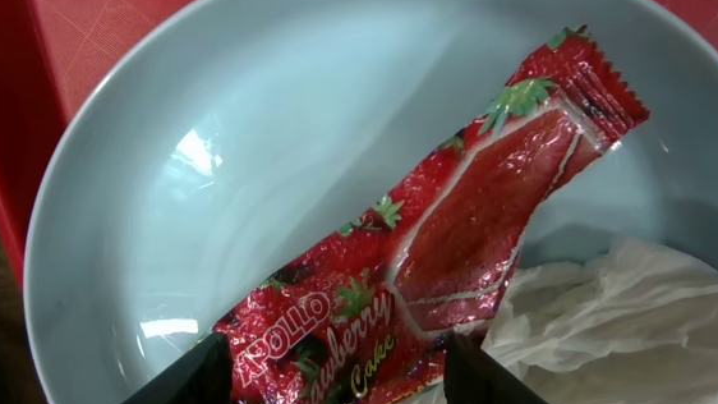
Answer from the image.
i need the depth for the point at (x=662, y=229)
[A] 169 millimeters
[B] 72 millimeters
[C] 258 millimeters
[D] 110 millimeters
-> D
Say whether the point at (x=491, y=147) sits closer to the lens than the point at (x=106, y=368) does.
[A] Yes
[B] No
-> A
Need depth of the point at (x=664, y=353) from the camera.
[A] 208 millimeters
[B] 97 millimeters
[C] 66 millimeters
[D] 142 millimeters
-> B
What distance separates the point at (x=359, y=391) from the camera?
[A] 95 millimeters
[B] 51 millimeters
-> A
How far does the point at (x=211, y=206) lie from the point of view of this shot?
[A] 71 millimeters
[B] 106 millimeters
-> B
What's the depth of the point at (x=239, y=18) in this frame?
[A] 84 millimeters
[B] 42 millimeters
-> A
